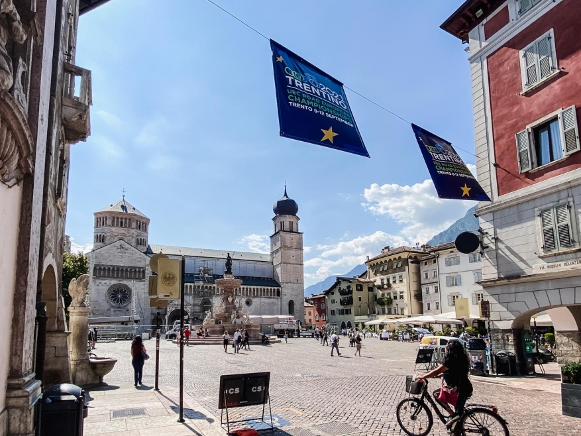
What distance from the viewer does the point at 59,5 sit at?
32.6 feet

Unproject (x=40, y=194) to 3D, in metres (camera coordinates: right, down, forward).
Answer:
(-4.47, -0.42, 8.40)

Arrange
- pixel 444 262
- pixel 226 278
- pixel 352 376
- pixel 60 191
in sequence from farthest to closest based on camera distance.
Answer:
pixel 444 262, pixel 226 278, pixel 352 376, pixel 60 191

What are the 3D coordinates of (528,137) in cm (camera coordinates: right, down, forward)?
(832, -281, 1594)

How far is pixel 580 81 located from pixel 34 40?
14.9 metres

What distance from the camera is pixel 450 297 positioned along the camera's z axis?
188ft

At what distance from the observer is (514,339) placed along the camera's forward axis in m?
16.4

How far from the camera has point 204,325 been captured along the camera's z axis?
161ft

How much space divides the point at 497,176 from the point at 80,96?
47.3 ft

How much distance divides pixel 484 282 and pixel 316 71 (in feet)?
37.9

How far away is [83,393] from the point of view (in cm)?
751

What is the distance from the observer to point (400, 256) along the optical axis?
68.1m

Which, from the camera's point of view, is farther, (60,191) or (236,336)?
(236,336)

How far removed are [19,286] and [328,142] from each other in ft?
19.4

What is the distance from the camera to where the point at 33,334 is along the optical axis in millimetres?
8042

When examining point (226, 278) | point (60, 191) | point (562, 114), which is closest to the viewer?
point (60, 191)

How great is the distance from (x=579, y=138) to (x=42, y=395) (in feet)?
50.7

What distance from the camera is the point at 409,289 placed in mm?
65422

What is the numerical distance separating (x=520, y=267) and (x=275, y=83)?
11767 mm

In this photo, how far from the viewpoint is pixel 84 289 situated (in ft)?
50.3

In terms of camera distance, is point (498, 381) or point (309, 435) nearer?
point (309, 435)

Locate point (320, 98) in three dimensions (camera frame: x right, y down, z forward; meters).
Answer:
(0.61, -2.42, 9.34)

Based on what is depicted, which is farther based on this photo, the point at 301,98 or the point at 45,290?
the point at 45,290
